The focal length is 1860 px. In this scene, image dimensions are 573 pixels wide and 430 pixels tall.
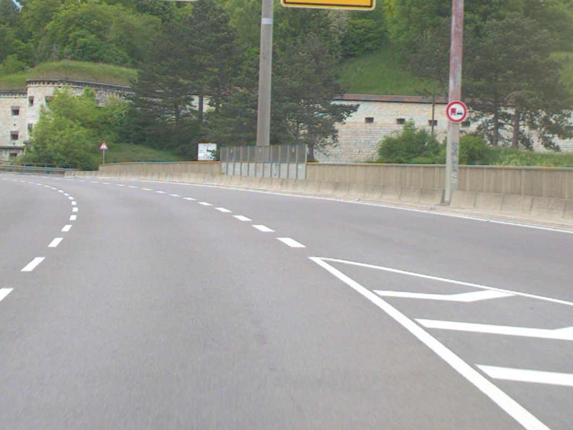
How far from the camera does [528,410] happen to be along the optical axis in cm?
1103

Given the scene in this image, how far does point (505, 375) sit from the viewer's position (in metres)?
12.7

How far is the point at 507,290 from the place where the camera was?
19883 millimetres

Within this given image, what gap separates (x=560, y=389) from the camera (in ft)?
39.4

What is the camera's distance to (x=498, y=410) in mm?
10987
